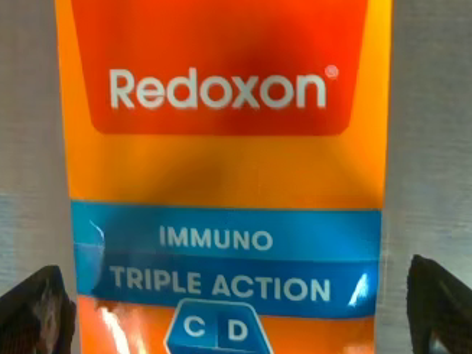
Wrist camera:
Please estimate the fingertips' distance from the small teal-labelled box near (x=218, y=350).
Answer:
1.3 centimeters
